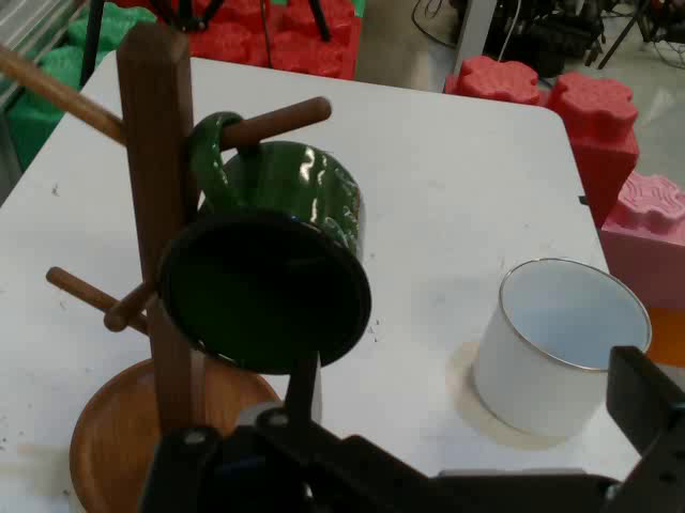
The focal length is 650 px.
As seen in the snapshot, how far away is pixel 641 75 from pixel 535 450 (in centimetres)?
227.1

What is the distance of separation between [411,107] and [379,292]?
0.343 meters

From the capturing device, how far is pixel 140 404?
45.3 centimetres

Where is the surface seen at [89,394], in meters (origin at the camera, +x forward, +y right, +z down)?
(0.480, -0.186, 0.103)

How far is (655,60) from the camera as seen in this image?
2483 mm

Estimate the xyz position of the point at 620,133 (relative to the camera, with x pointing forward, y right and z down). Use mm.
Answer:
(998, 424, -188)

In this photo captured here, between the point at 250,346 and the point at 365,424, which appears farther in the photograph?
the point at 365,424

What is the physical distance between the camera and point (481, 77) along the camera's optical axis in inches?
40.16

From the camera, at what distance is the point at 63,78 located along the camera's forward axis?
85.4cm

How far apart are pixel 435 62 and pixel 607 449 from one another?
6.513 ft

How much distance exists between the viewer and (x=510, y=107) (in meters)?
0.870

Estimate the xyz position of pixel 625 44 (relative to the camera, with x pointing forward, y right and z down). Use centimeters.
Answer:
(255.9, 110.7, -83.1)

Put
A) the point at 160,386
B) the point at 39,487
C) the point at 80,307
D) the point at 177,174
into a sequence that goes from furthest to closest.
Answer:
the point at 80,307 > the point at 39,487 > the point at 160,386 > the point at 177,174

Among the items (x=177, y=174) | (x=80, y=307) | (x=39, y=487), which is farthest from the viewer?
(x=80, y=307)

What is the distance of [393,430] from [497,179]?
1.207 ft

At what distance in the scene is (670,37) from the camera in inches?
100.38

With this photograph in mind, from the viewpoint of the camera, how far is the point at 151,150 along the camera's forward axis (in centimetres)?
25.7

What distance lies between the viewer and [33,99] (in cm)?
82.9

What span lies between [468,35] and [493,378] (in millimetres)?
1111

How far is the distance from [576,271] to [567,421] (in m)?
0.110

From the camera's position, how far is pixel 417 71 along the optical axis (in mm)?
2241

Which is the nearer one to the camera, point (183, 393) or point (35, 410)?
point (183, 393)
